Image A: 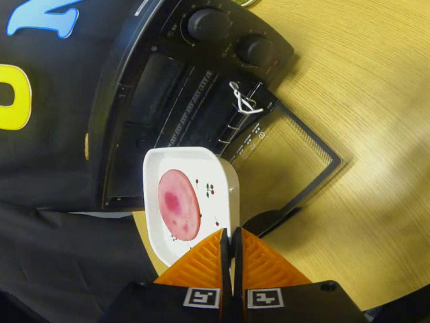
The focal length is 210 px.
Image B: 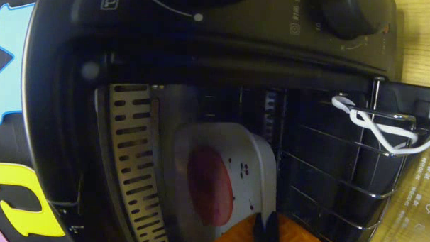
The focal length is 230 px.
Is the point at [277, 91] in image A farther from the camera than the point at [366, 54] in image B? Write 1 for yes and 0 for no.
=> 1
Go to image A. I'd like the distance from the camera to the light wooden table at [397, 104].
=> around 13.8 centimeters
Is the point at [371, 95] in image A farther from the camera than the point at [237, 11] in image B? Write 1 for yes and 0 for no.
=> 1
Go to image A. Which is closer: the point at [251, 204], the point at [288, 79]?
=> the point at [288, 79]
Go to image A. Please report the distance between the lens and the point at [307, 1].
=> around 20.4 centimeters
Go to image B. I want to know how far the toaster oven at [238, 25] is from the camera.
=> around 7.1 centimeters
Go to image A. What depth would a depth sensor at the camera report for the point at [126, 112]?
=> around 18.9 centimeters
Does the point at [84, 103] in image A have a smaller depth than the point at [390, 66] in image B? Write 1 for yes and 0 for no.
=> 0
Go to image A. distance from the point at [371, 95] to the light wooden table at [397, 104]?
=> around 3.5 centimeters
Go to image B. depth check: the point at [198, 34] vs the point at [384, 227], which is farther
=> the point at [384, 227]
